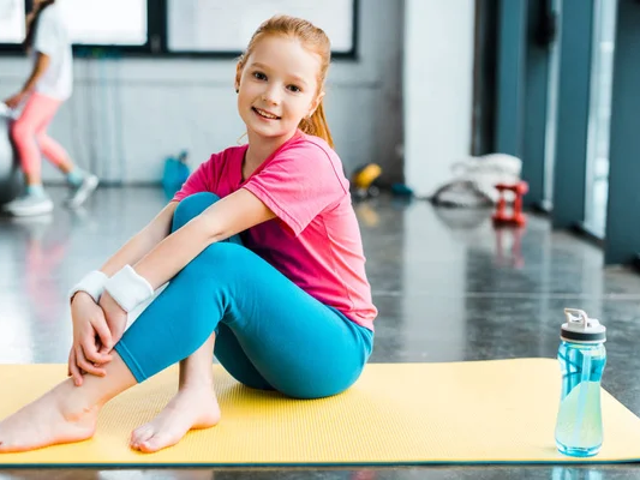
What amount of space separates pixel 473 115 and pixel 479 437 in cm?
478

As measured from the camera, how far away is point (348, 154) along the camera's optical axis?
7.04m

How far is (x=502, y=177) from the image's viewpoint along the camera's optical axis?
551 cm

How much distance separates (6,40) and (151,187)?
4.97 feet

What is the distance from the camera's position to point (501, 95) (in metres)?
5.95

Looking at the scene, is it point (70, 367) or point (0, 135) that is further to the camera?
point (0, 135)

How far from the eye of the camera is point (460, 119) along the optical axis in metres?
6.22

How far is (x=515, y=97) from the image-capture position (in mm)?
5967

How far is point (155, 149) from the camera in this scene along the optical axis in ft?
22.8

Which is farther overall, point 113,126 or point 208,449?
point 113,126

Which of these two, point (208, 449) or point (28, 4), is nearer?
point (208, 449)

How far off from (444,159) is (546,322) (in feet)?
12.1

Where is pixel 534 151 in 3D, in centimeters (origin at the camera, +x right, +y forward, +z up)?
(126, 546, 52)

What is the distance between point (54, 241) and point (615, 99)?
242 cm

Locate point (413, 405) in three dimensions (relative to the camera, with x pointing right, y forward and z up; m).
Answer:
(0.18, 1.83, -0.32)

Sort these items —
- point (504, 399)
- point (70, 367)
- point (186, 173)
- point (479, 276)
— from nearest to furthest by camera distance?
point (70, 367) < point (504, 399) < point (479, 276) < point (186, 173)

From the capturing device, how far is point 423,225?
481 centimetres

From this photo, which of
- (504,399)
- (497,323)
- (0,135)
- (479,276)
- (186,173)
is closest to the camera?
(504,399)

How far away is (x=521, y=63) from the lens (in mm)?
5721

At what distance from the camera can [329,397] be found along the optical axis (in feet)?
6.09

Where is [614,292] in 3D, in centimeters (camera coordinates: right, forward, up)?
(98, 312, -17)

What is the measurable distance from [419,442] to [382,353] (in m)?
0.69

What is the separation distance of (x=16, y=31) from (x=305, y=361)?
227 inches
